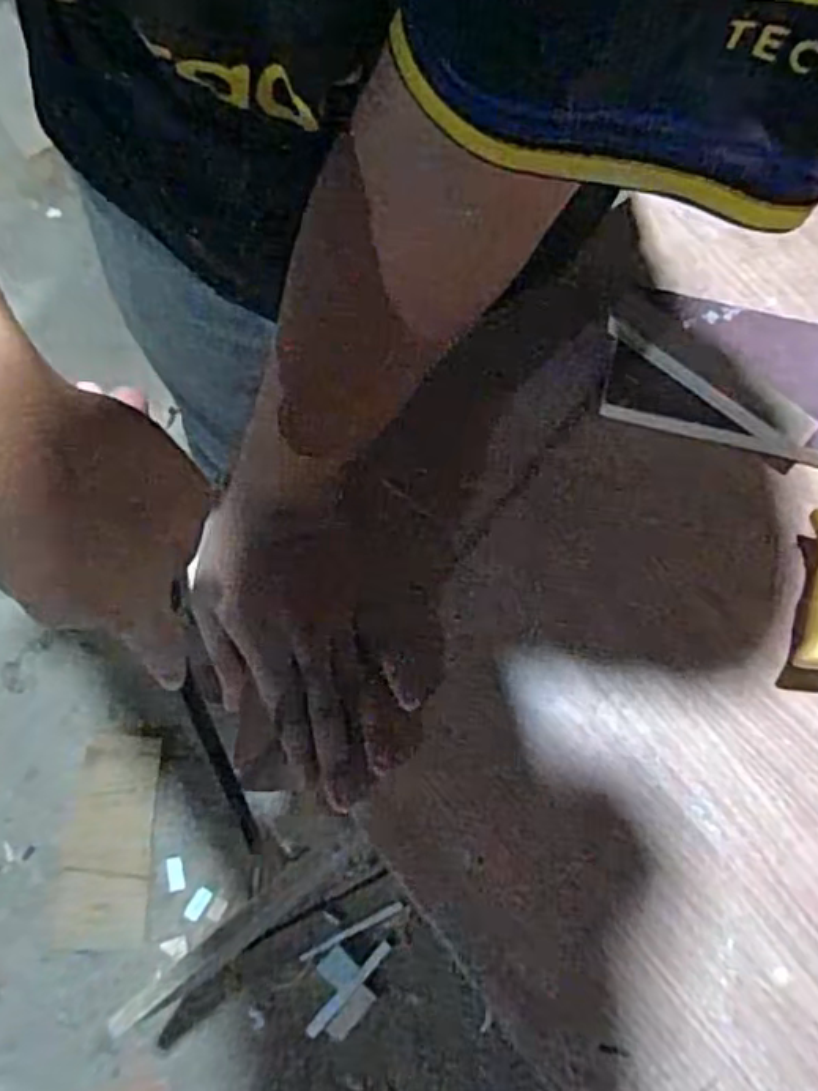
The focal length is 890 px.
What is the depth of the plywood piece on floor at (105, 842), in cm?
120.4
